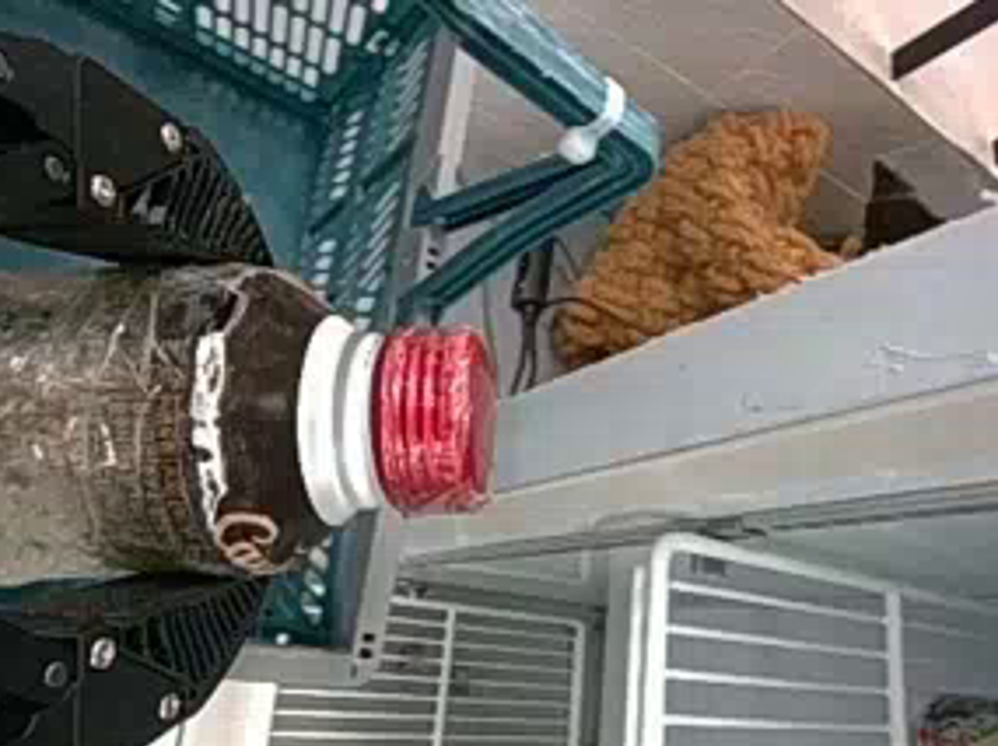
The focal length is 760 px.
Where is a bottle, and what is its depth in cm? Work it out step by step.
Position in the image: (152, 422)
Endpoints: (182, 267), (195, 568)
Size in pixels = sqrt((195 - 182)^2 + (568 - 267)^2) = 301 px
Physical size ≈ 6.0 cm
Depth = focal length * physical size / size in pixels = 760 * 6.0 / 301 = 15.1 cm
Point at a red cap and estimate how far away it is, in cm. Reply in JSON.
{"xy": [435, 373], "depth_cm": 13.8}
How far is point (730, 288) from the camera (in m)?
1.00
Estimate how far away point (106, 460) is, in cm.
14.0
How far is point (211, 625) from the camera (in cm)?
14.9
